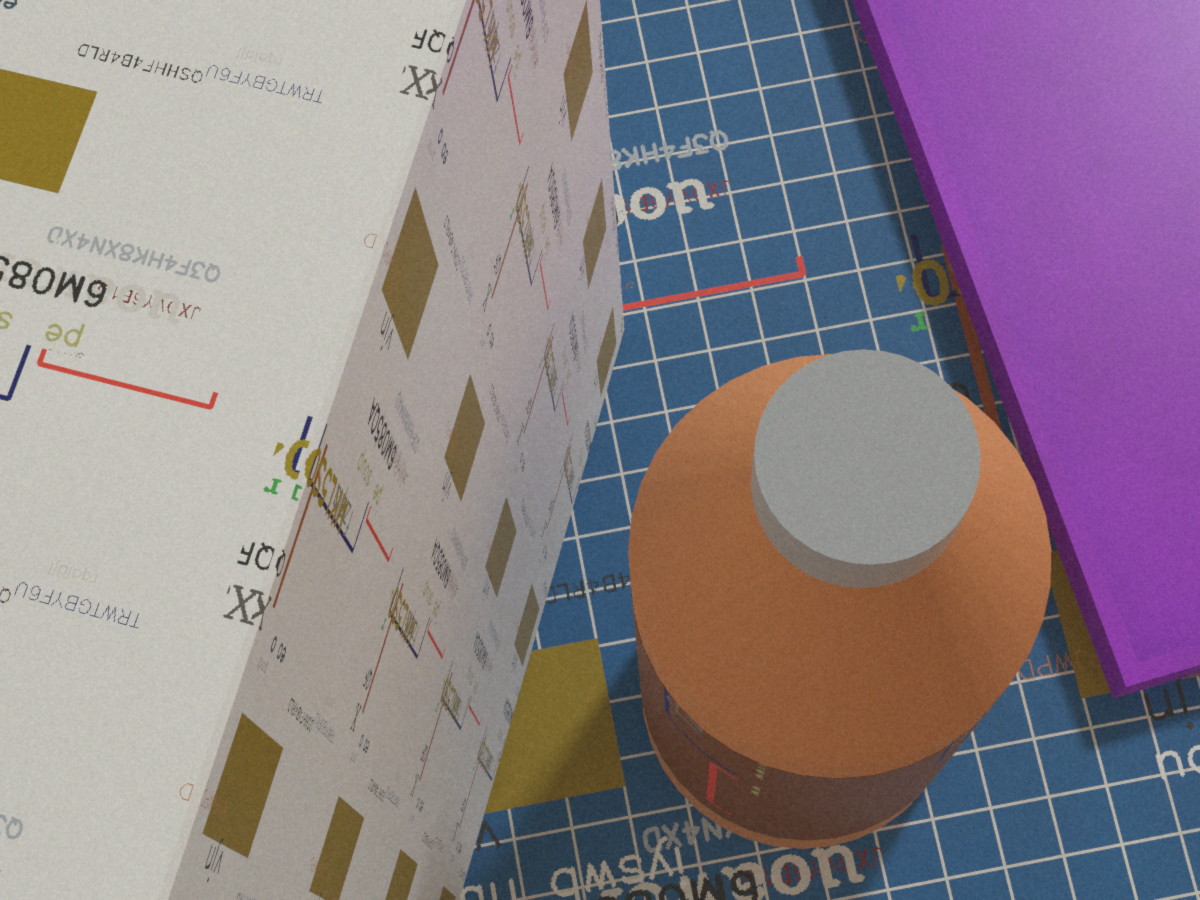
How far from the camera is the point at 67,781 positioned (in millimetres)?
201

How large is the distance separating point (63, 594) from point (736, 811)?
20.2 centimetres

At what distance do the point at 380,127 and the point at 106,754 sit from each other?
74 millimetres

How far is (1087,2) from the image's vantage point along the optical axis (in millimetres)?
467

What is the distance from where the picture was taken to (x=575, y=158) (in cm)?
32.8

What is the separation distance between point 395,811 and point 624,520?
136 mm

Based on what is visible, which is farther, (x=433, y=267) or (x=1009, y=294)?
(x=1009, y=294)

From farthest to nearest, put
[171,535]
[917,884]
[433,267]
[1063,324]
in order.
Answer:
[1063,324] > [917,884] > [433,267] > [171,535]

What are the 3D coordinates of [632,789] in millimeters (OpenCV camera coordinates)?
(7, 71, 419)

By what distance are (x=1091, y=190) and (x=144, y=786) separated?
0.31 meters

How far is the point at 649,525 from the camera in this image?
31.2 cm

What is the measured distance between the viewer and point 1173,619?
42.2cm

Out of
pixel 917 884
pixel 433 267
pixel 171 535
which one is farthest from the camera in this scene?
pixel 917 884

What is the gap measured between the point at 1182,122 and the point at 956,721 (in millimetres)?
207

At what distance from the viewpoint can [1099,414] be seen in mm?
437

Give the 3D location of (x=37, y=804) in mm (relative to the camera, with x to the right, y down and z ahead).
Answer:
(-56, 35, 201)

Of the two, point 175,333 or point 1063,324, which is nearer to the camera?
point 175,333

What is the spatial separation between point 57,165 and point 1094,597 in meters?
0.26

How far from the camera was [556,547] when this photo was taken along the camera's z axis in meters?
0.43

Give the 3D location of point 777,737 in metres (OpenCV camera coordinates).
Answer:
(0.027, 0.044, 0.304)

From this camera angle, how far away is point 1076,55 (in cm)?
46.3

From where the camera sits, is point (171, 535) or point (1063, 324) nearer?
point (171, 535)

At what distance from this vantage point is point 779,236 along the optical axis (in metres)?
0.46
